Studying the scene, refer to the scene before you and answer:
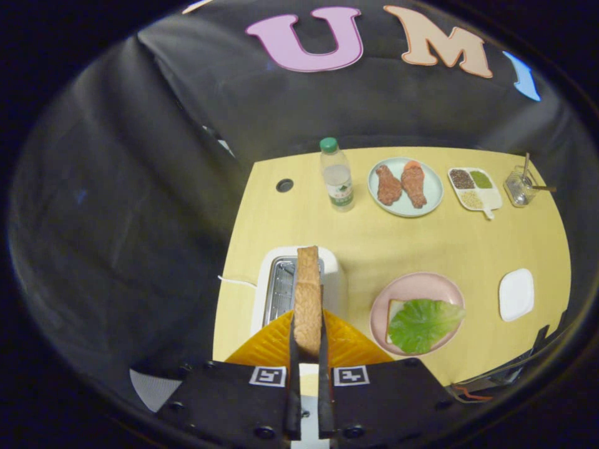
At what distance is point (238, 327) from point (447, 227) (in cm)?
60.2

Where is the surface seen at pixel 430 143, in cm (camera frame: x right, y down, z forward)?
(50.3, -37.4, 61.8)

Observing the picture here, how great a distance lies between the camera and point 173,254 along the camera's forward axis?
1.923 ft

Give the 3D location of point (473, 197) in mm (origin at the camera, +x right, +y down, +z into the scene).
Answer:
(468, -90, 403)

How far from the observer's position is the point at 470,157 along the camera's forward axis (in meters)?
0.479

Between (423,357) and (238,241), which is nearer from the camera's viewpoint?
(423,357)

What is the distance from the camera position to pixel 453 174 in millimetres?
455

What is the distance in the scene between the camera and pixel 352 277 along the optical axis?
0.428 meters

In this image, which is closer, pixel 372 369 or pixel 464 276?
pixel 372 369

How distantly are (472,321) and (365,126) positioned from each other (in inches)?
29.79

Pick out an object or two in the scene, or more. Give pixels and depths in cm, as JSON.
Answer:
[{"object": "toast slice", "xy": [307, 299], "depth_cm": 11.6}, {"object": "pink plate", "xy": [413, 287], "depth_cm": 35.7}, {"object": "bread", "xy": [393, 310], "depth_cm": 34.0}]

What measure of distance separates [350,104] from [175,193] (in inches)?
26.81

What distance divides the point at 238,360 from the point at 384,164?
0.614 metres

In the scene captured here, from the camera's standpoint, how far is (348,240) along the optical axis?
0.479 metres

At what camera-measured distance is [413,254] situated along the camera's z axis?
40.9cm

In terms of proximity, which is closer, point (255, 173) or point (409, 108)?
point (409, 108)

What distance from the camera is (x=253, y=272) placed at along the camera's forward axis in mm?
512

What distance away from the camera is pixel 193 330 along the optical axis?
1.929ft
